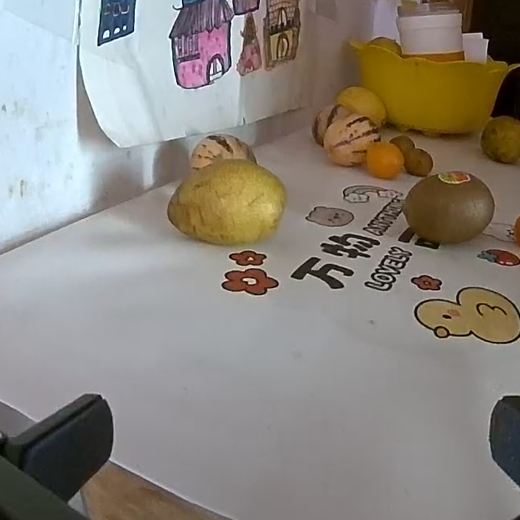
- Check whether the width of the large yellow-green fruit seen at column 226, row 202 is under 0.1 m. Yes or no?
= Yes.
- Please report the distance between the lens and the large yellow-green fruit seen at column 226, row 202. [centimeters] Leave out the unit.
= 34.6
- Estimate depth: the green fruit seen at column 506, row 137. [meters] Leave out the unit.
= 0.612
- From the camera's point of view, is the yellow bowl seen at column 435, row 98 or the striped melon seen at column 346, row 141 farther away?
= yellow bowl
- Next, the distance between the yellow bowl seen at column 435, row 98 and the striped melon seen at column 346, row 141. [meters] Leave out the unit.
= 0.188
